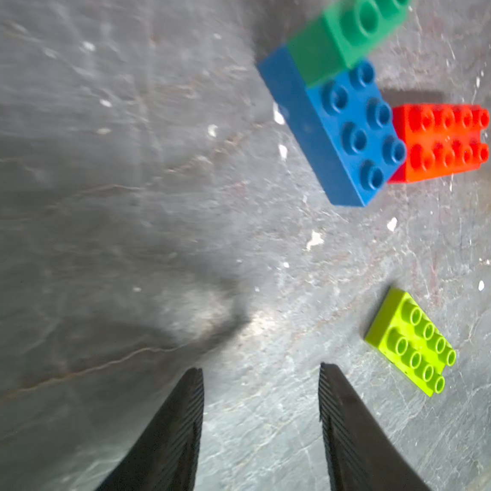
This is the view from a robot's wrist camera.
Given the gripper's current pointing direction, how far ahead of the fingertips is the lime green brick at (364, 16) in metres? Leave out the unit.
0.031
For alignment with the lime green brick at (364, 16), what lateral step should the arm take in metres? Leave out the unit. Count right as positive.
0.028
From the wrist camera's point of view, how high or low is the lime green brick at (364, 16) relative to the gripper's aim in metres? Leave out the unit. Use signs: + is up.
0.100
